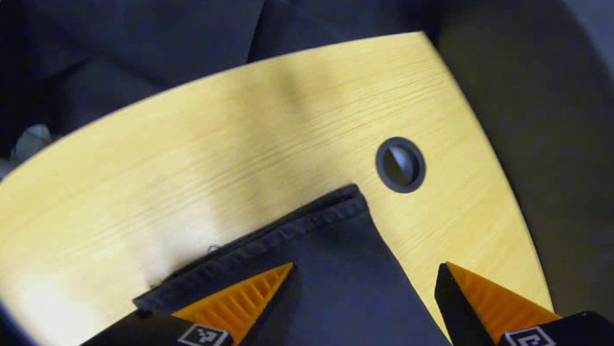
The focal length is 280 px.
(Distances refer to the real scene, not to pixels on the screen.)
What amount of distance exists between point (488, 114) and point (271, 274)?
1.047 feet

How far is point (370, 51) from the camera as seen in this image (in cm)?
29.3

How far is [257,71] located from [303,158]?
104mm

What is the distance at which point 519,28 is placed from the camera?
17.6 cm

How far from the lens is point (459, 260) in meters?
0.28

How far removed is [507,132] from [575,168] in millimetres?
102

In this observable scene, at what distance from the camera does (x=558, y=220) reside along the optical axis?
9.15 inches

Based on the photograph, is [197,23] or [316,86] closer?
[316,86]

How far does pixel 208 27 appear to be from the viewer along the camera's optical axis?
0.46 meters

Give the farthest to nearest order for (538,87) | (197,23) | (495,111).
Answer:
1. (197,23)
2. (495,111)
3. (538,87)

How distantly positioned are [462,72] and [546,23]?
5.58 inches

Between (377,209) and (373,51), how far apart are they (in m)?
0.21

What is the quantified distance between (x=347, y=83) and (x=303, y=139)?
8.7cm

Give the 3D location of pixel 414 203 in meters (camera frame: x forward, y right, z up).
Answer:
(0.277, 0.112, -0.037)

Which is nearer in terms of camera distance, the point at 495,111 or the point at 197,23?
the point at 495,111

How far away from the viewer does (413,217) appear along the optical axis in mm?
274

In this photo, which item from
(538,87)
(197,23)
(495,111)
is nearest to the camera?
(538,87)

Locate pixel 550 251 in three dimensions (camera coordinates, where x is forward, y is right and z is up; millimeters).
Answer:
(264, 328, -134)

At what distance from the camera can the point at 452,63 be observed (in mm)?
291

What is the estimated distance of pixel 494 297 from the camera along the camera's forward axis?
0.291 feet

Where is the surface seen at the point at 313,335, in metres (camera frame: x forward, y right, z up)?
(0.213, -0.004, -0.164)

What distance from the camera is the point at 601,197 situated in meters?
0.16
